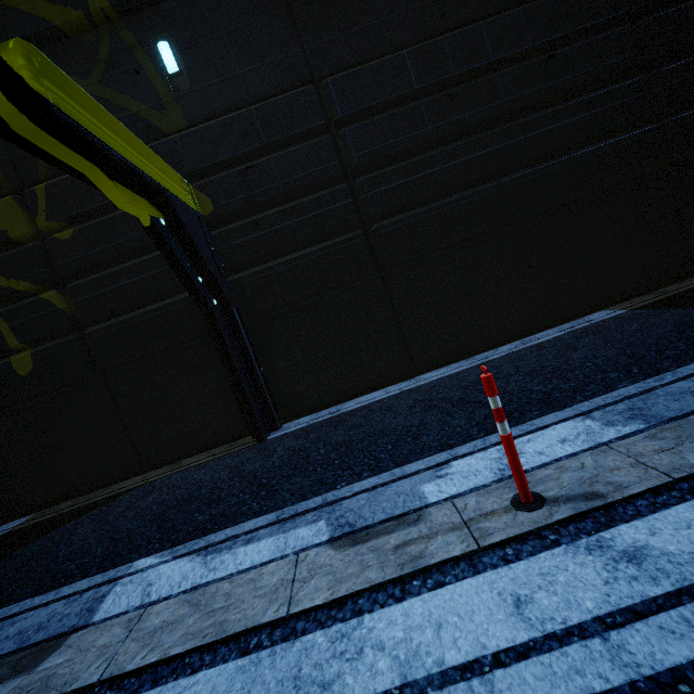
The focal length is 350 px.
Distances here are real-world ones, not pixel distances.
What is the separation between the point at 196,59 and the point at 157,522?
7988 mm

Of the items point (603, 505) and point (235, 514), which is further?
point (235, 514)

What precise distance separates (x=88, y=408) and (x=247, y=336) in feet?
12.2

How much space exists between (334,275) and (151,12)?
235 inches

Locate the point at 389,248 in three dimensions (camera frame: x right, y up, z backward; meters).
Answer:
(0.83, 1.90, -6.72)

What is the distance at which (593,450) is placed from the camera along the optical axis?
264 cm

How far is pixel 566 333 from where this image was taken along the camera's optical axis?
6.19 metres

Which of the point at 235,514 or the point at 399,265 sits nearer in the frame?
the point at 235,514

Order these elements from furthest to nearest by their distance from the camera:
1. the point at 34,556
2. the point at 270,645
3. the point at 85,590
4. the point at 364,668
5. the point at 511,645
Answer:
the point at 34,556
the point at 85,590
the point at 270,645
the point at 364,668
the point at 511,645

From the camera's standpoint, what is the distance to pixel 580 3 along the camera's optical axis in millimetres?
6418

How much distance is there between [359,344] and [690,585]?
5.80 metres

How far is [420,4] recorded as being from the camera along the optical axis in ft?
21.6

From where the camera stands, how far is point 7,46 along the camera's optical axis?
2.99 m

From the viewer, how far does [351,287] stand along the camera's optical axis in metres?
6.98

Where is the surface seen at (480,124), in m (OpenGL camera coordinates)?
(2.55, 4.24, -6.61)

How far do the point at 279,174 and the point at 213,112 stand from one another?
1.78 meters

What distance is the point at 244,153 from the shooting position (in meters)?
6.55

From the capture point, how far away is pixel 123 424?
717 cm

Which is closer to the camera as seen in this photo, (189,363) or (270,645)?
(270,645)

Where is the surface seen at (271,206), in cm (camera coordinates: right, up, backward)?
(-148, 276, -683)

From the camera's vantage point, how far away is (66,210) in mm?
6566

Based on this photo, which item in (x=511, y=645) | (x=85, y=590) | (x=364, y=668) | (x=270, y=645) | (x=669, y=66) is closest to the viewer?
(x=511, y=645)

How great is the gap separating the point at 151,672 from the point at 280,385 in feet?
16.9
